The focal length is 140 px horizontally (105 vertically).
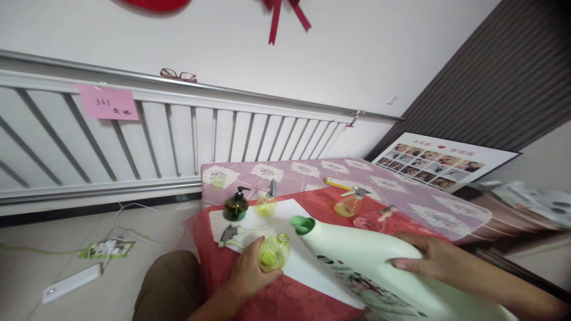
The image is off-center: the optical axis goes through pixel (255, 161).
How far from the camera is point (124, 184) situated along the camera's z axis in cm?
81.2

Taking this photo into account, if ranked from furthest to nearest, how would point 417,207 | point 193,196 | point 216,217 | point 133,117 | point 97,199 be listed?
point 193,196 → point 97,199 → point 417,207 → point 133,117 → point 216,217

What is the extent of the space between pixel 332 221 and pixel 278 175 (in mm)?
392

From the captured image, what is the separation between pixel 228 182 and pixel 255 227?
31.3 centimetres

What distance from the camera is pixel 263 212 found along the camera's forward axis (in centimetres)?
53.9

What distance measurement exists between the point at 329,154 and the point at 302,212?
36.63 inches

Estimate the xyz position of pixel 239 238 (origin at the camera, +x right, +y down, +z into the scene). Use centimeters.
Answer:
(-4.7, 30.8, 42.4)

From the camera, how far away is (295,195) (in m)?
0.686

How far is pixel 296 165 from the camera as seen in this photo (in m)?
1.036

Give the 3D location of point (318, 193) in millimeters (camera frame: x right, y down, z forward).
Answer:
(332, 221, 730)

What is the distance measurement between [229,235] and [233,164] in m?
0.547

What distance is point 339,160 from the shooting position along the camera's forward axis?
4.116ft

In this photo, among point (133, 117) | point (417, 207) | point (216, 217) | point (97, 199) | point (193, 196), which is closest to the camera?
point (216, 217)

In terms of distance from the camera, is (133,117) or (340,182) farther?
(340,182)

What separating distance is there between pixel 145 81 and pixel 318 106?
0.905m

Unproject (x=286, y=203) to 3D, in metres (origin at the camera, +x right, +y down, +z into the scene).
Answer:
(0.142, 0.245, 0.614)

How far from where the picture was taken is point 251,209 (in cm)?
55.1

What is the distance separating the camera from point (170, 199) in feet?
3.471

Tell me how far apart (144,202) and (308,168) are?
1211 mm

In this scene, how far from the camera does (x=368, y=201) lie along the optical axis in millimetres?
723

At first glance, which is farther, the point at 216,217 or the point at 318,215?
the point at 318,215

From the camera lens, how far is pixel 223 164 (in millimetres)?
882

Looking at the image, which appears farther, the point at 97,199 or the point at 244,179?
the point at 97,199
